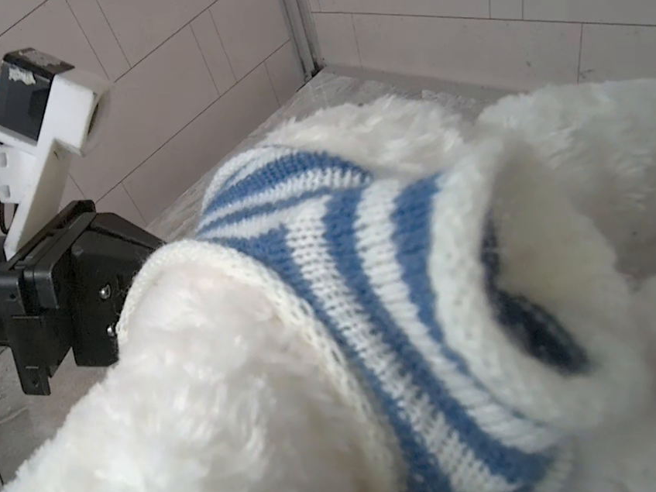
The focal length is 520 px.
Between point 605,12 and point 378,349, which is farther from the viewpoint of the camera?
point 605,12

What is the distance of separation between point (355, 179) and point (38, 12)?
26.54 inches

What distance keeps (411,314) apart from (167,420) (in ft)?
0.158

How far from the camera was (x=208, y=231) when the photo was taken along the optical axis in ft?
0.399

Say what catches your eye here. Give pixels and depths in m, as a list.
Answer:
- torso (378, 268): 0.105 m

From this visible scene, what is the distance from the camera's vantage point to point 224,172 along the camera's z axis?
13.6cm

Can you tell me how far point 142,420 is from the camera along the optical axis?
8.6cm

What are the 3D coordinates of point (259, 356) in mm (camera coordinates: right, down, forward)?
(-13, 20, 99)

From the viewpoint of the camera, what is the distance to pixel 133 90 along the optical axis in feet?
2.403

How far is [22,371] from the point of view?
0.719 ft

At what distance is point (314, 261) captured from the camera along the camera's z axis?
0.361 feet

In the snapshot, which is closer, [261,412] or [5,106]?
[261,412]

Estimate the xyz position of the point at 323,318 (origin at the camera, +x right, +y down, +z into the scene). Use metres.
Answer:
(-0.002, 0.014, 0.108)

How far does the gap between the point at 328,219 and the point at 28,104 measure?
0.167 meters

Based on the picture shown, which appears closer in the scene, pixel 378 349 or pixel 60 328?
pixel 378 349

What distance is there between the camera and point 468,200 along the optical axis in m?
0.100

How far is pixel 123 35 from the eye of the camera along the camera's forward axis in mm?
698
